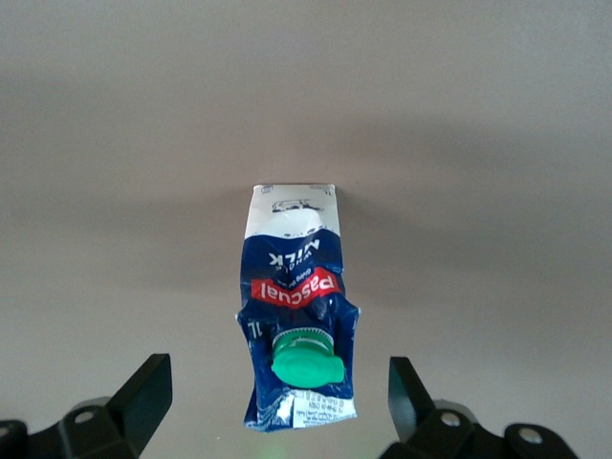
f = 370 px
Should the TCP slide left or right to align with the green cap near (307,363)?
Right
